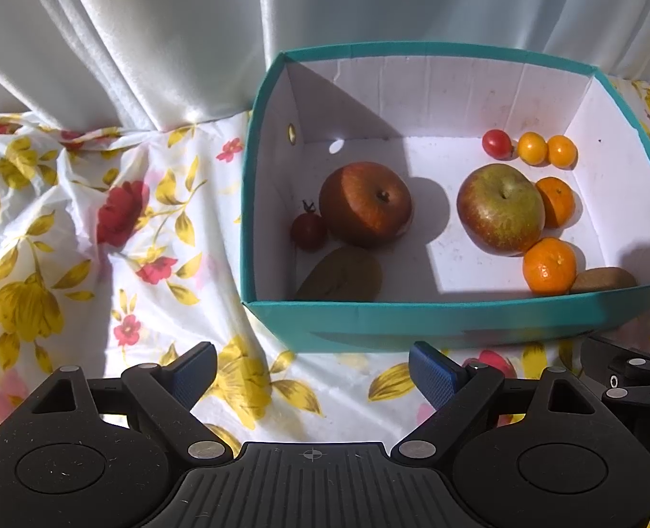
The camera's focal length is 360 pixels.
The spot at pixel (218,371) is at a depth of 24.0 cm.
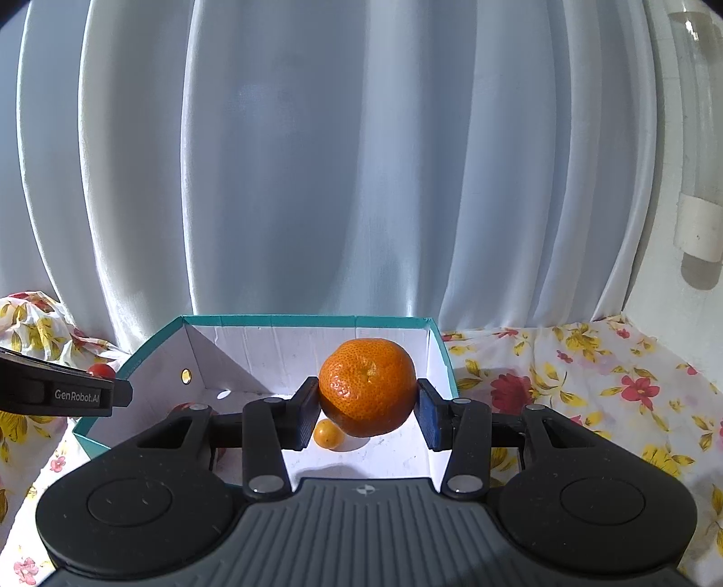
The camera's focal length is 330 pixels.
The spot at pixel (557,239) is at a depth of 43.0 cm.
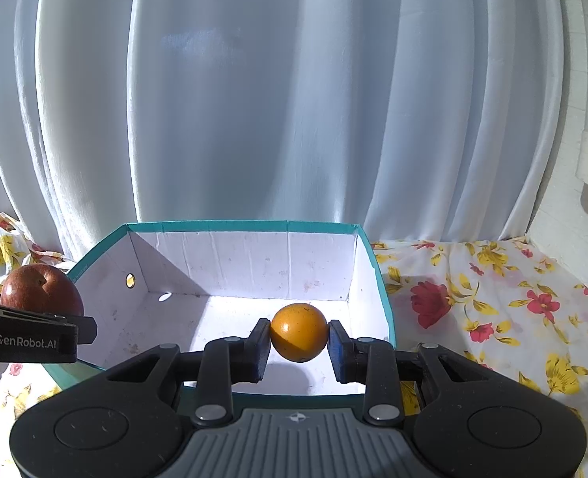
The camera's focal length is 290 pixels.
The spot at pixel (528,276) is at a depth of 38.2 cm.
